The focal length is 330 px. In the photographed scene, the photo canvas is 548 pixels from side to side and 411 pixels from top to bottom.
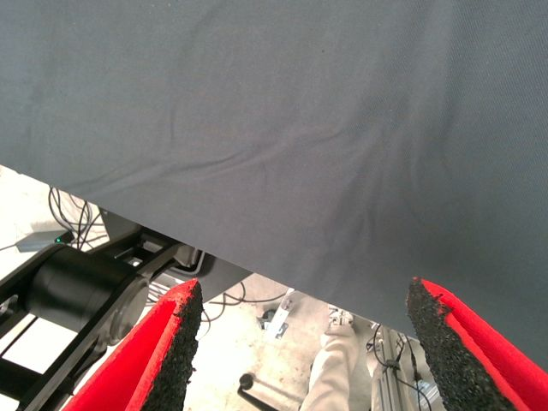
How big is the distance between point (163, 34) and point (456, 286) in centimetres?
27.1

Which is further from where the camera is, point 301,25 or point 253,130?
point 253,130

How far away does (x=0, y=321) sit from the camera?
0.488m

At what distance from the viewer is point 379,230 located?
23.8 cm

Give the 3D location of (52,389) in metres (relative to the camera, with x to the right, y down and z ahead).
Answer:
(-0.284, 0.225, 0.413)

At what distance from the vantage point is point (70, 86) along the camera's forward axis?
243mm

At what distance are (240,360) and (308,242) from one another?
1570 millimetres

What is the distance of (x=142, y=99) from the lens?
239mm

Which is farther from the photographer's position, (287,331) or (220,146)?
(287,331)

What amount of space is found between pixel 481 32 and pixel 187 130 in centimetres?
19.4

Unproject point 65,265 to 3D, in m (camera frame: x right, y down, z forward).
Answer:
(-0.348, 0.090, 0.539)

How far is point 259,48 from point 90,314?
0.495 m

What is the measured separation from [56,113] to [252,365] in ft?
5.313

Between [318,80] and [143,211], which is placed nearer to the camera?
[318,80]

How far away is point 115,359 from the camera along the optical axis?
6.8 centimetres

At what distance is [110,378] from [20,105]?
0.280 m

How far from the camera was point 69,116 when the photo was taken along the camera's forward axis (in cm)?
25.3

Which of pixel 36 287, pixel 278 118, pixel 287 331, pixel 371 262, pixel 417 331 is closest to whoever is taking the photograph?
pixel 417 331

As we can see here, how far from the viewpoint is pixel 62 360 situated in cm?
42.6

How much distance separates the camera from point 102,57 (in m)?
0.231

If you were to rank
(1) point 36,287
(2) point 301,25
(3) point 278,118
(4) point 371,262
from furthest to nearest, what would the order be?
1. (1) point 36,287
2. (4) point 371,262
3. (3) point 278,118
4. (2) point 301,25

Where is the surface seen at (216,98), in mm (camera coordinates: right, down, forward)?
(-42, -78, 229)

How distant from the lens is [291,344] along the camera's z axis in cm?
153.1
